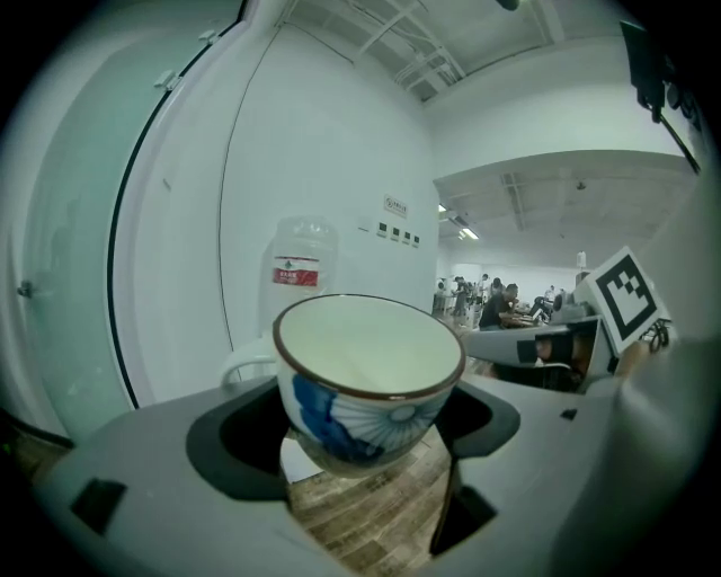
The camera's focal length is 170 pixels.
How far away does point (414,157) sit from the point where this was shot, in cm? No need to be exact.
122 cm or so.
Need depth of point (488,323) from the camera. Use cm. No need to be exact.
Maybe 232 cm.
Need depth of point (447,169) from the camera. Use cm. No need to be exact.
That's 132 cm.
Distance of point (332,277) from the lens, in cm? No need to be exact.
It's roughly 64 cm from the lens.
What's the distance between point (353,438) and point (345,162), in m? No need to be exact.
I get 1.12 m.
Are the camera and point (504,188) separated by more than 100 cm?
yes
